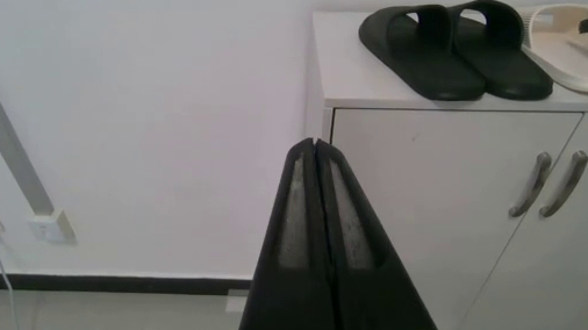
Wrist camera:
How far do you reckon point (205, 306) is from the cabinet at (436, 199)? 66.4 centimetres
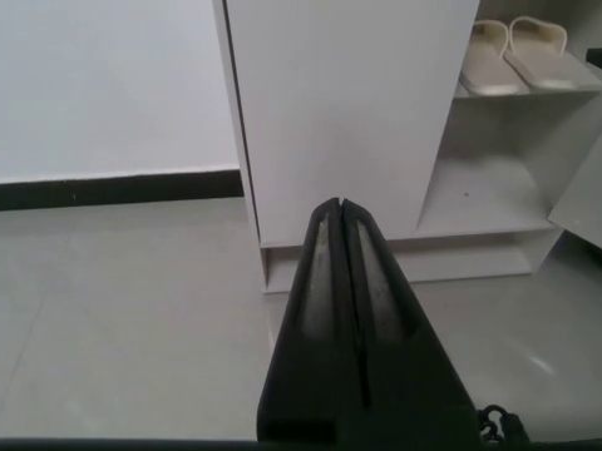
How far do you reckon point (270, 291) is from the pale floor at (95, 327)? 27.0 centimetres
